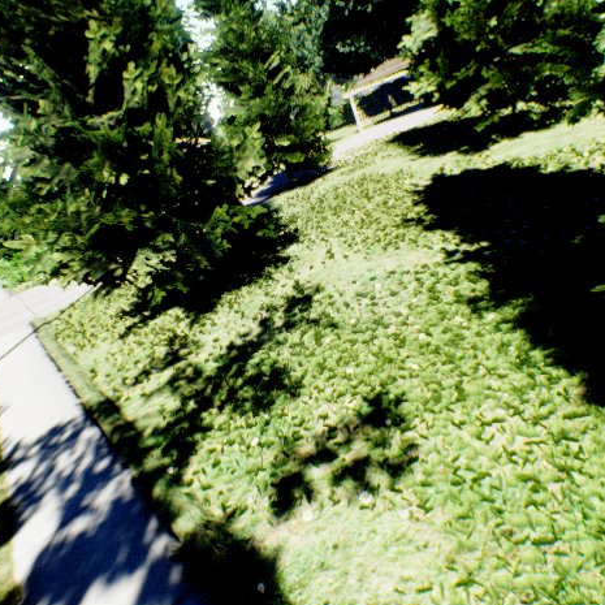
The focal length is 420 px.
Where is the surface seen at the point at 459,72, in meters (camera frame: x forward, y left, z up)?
(11.39, -4.40, 6.48)

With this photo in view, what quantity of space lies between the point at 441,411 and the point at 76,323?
10.6 m

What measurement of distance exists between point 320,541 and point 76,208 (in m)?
5.62

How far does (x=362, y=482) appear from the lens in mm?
3541

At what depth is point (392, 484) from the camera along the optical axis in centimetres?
340

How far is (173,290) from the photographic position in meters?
10.9

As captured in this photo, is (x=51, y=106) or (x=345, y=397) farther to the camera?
(x=51, y=106)

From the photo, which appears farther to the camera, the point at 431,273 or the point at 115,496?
the point at 431,273

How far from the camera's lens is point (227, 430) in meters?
4.64

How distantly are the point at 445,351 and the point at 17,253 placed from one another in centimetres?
3120

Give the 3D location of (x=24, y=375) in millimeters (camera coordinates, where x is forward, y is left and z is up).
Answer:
(8648, 5924, -1524)

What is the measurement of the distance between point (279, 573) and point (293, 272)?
19.8ft

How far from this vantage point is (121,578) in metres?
3.37

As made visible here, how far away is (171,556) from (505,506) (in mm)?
2466

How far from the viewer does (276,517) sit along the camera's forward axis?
3519 millimetres

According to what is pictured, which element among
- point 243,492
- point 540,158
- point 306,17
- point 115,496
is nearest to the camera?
point 243,492

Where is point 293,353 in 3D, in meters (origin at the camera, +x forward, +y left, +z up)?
(5.60, 0.13, -0.64)

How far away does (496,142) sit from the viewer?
1299 cm

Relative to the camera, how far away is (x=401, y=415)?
404 centimetres

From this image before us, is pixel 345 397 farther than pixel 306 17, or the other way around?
pixel 306 17

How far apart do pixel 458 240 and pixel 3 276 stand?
94.6 ft

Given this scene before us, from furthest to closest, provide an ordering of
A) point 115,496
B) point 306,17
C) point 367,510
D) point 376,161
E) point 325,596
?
point 306,17, point 376,161, point 115,496, point 367,510, point 325,596

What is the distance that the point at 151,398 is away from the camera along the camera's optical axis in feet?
19.6
